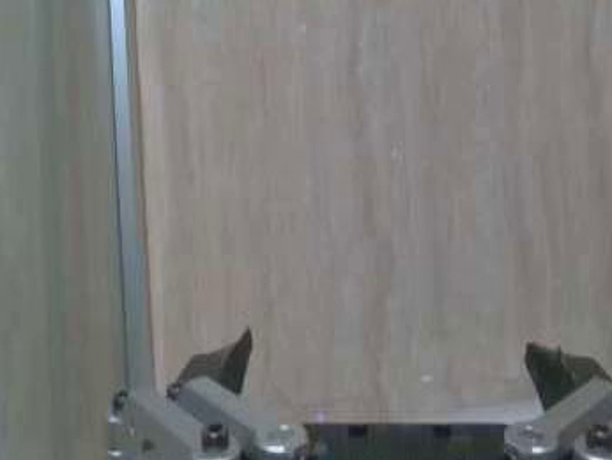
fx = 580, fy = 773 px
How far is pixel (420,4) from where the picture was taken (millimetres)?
920 millimetres
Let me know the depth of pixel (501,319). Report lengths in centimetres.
89.4 centimetres
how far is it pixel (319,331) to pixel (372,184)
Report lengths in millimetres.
191 millimetres
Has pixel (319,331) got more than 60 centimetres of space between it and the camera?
yes
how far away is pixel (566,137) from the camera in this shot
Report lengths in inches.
35.6 inches
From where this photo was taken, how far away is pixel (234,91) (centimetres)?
92.5 centimetres
